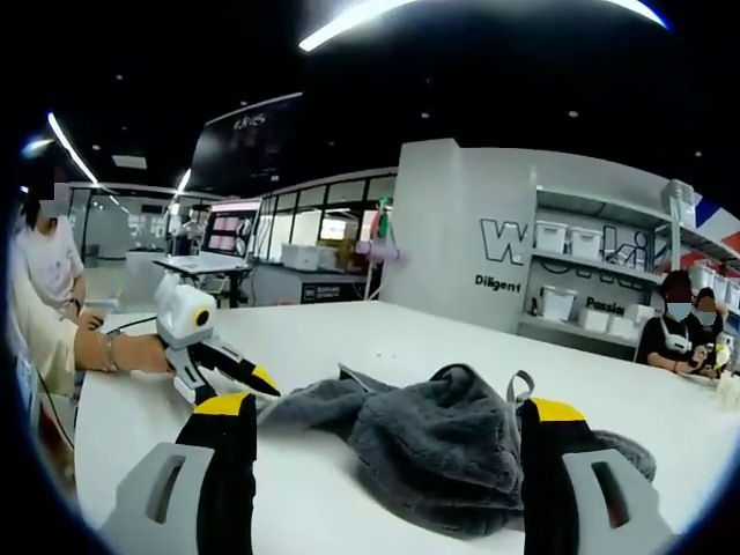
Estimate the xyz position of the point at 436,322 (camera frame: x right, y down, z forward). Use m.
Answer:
(0.212, 0.133, 0.974)

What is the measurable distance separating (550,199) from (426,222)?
4.835 feet

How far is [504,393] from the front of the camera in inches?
15.53

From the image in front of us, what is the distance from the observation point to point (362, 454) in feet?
0.615

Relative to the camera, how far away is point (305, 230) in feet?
17.109

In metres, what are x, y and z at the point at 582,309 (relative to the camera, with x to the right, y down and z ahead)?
(1.818, 0.185, 1.707)

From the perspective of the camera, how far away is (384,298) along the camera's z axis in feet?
10.020

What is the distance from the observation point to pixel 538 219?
7.023 ft

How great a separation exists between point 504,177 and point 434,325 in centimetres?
236.6

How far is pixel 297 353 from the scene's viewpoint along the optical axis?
0.471m

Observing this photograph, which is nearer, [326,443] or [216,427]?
[216,427]

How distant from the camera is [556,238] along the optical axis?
1605 mm

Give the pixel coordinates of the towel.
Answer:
[463,445]

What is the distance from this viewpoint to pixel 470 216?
2611 millimetres

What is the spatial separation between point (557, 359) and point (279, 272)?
2.531 metres

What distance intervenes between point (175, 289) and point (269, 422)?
19.0 cm

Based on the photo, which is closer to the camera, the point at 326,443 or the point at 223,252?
the point at 326,443

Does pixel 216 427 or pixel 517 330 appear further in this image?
pixel 517 330
